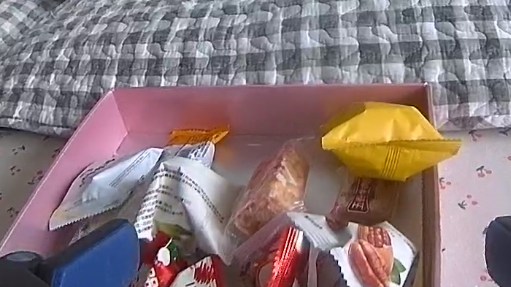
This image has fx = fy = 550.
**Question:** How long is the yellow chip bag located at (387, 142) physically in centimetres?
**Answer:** 7.5 centimeters.

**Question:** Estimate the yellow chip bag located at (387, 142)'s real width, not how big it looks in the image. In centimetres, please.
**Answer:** 4.2 centimeters.

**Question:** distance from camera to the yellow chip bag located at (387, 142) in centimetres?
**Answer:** 28.8 centimeters.

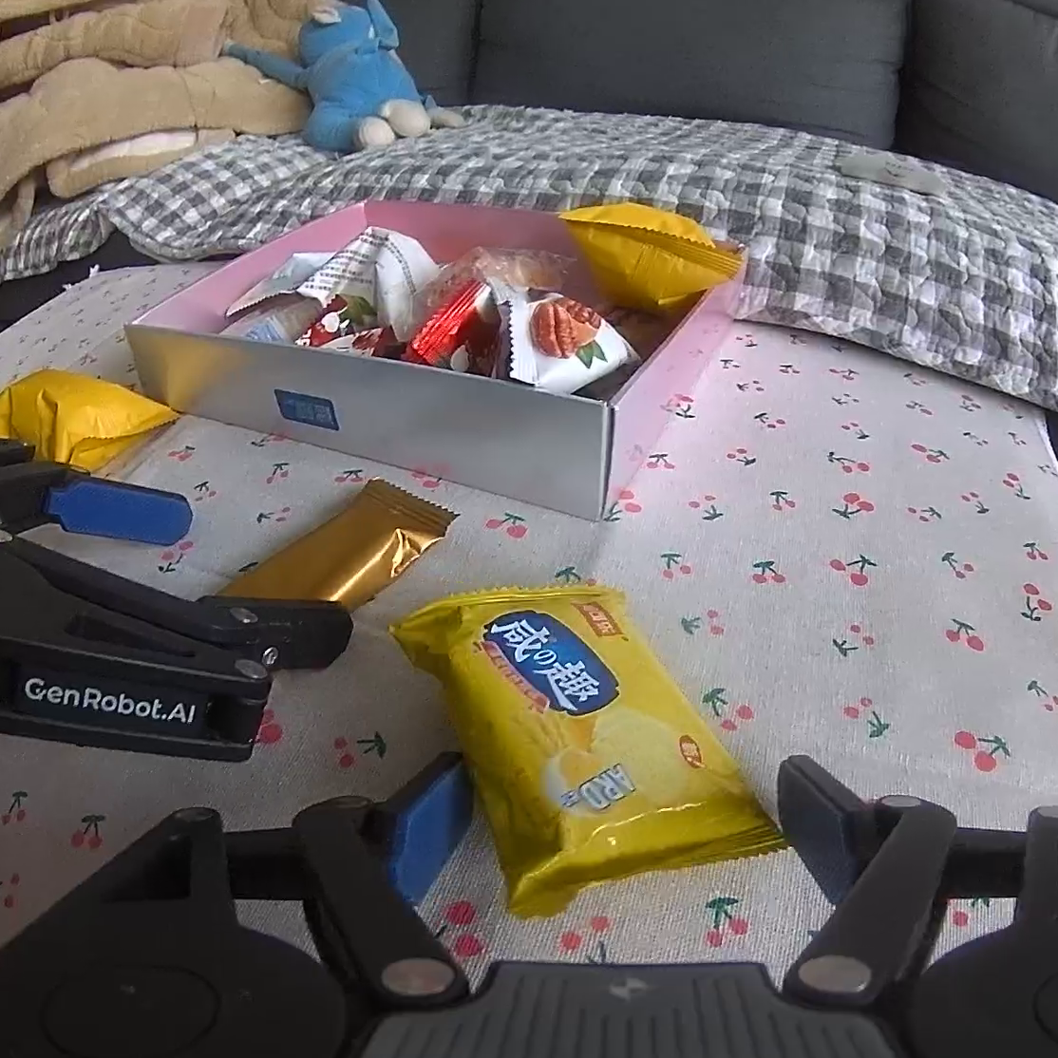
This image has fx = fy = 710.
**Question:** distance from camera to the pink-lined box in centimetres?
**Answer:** 22.4 centimeters.

